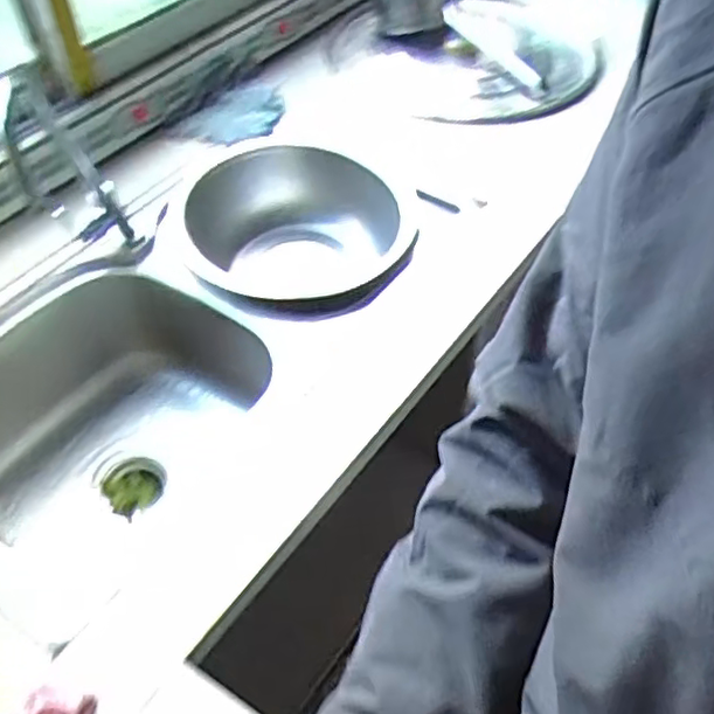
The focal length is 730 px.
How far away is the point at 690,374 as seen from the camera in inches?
8.15

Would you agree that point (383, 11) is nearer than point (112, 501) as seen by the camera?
No

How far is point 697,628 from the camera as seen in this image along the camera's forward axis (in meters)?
0.199

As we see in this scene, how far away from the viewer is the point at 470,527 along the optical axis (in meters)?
0.374

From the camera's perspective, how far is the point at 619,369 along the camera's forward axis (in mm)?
226

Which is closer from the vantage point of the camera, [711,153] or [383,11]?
[711,153]

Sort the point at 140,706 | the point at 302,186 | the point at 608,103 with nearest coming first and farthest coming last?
the point at 140,706, the point at 302,186, the point at 608,103

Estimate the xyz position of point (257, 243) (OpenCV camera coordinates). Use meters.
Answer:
(-0.148, -0.167, 1.111)

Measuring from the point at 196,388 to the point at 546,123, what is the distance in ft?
2.234

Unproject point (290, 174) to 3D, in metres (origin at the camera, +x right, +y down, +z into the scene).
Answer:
(-0.096, -0.261, 1.083)

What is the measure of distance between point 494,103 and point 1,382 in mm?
874

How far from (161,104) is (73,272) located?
363mm

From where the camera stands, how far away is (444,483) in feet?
1.272

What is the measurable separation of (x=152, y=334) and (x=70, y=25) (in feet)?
1.355

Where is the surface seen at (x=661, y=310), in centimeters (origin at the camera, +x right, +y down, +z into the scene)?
(8.9, -1.3, 21.3)

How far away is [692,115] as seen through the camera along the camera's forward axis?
0.678 ft

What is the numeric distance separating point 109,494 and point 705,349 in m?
0.853

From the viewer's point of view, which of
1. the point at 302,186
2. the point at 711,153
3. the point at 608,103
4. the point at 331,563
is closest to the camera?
the point at 711,153

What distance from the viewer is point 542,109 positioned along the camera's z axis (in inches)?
47.56

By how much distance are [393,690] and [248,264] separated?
84.3 centimetres

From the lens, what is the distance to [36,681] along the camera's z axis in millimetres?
577

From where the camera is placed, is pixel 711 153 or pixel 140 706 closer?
pixel 711 153

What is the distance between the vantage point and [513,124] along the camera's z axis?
1163mm
